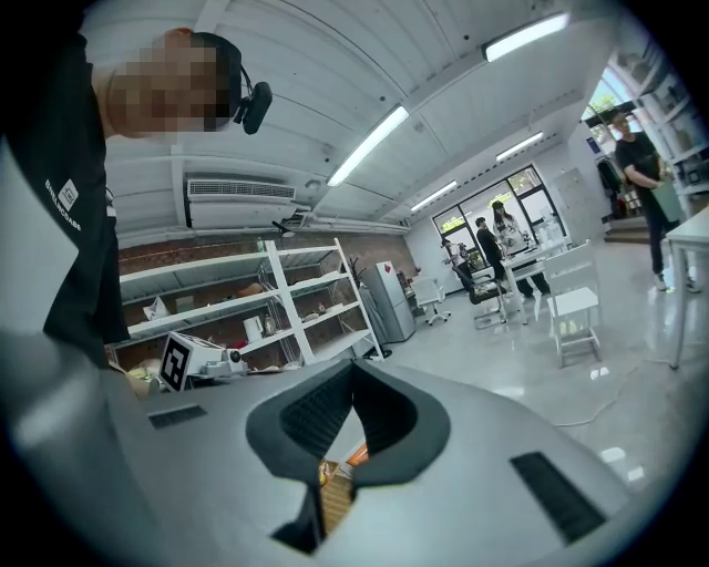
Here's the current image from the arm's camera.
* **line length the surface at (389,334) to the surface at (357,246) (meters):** 2.01
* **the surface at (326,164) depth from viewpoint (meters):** 2.00
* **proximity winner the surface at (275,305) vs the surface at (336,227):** surface at (275,305)
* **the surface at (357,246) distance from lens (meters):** 3.72
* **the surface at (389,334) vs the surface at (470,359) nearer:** surface at (470,359)
